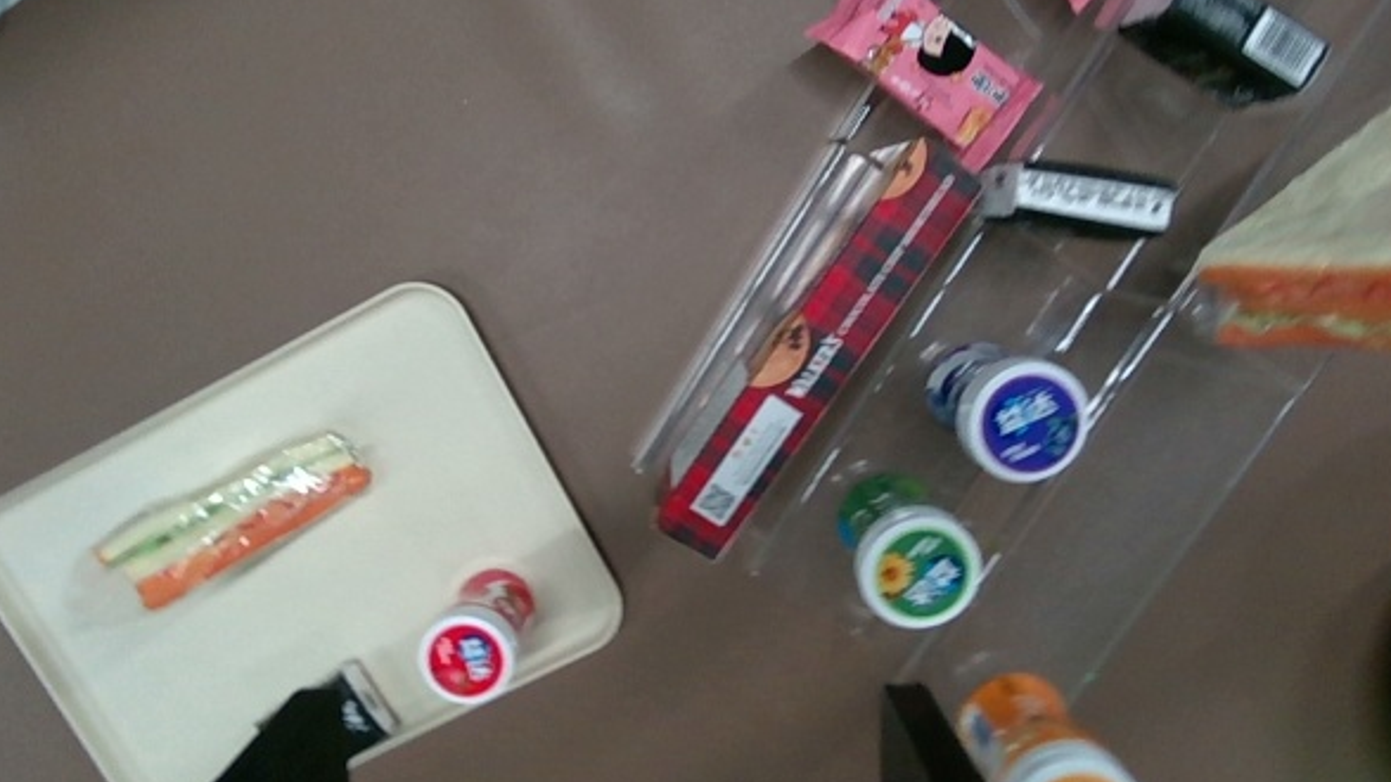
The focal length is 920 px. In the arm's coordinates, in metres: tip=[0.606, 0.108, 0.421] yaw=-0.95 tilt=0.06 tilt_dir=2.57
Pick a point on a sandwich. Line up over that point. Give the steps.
Sandwich: pixel (1323, 266)
Spot straight below the gripper: (701, 364)
Gap right in the image: about 0.248 m
Gap up in the image: about 0.061 m
Image right, in the arm's axes = (cos(yaw), sin(yaw)) = (cos(-0.95), sin(-0.95)) = (0.582, -0.813)
Image up, in the arm's axes = (-sin(yaw), cos(yaw)) = (0.813, 0.582)
Move = gap right * image right + gap up * image up = 0.248 * (0.582, -0.813) + 0.061 * (0.813, 0.582) = (0.194, -0.166) m
Target = tip + move = (0.606, 0.108) + (0.194, -0.166) = (0.800, -0.058) m
Distance to move = sqrt(0.194^2 + (-0.166)^2) = 0.255 m
Lined up before moving (within 0.02 m)? 0.255 >= 0.02, so no
